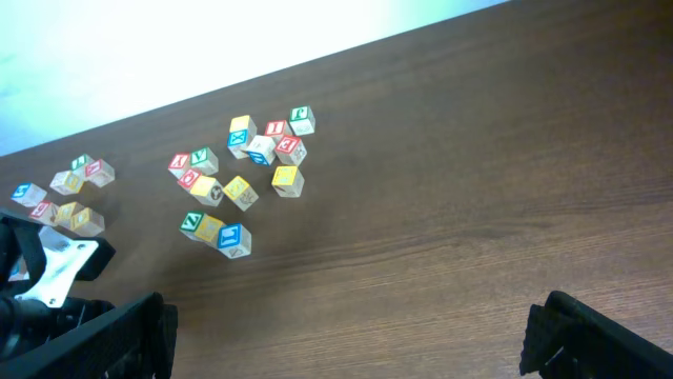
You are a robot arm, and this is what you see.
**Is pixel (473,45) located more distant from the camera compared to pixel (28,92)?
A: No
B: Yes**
A

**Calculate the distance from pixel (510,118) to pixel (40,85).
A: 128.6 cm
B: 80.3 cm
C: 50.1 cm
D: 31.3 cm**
B

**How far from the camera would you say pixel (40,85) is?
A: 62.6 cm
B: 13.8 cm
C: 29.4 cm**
A

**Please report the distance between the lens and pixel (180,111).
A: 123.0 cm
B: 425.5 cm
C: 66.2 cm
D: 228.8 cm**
C

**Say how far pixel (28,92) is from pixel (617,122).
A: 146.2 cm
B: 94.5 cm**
B

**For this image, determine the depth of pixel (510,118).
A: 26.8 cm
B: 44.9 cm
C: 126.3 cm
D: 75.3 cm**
B

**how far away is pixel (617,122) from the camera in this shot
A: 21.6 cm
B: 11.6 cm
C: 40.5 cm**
C

